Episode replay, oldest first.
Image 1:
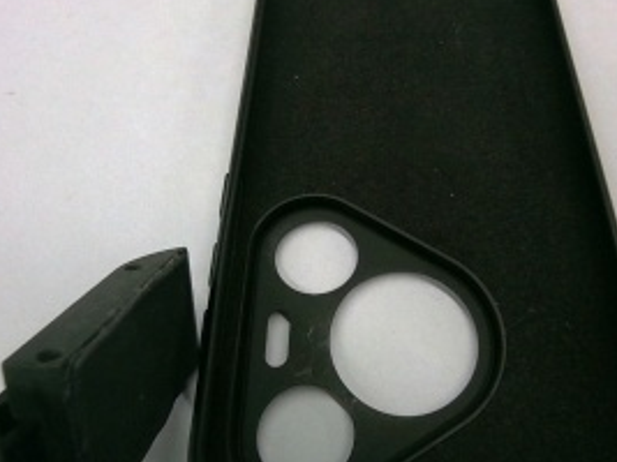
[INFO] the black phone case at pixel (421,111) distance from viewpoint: 12.2 cm
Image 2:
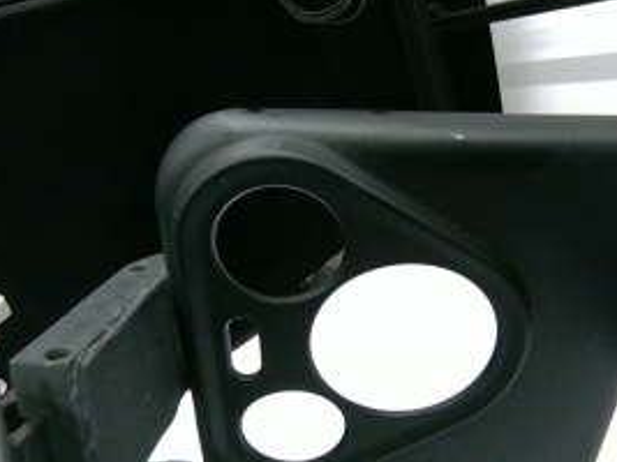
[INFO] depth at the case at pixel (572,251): 7.1 cm
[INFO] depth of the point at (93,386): 6.7 cm
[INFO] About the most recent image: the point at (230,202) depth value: 7.3 cm
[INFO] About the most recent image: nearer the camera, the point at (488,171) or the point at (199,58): the point at (488,171)
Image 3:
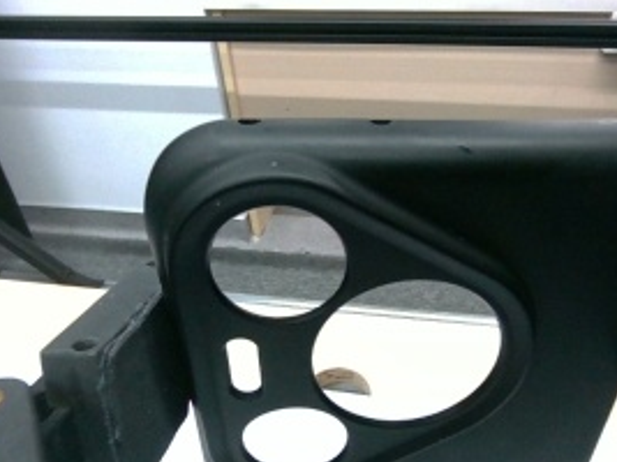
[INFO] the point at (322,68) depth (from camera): 129.7 cm
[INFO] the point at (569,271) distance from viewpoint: 7.2 cm
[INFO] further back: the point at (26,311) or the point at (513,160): the point at (26,311)
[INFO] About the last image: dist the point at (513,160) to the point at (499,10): 117.9 cm
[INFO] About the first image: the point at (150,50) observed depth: 14.1 cm
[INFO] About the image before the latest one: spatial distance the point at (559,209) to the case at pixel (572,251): 0.7 cm
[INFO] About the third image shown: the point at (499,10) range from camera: 107.0 cm
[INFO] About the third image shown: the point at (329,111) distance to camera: 136.4 cm
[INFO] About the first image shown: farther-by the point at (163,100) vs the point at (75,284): 2.1 cm
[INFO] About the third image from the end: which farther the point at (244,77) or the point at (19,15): the point at (19,15)
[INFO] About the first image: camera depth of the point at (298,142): 12.1 cm
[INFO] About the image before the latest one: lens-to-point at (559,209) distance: 6.9 cm
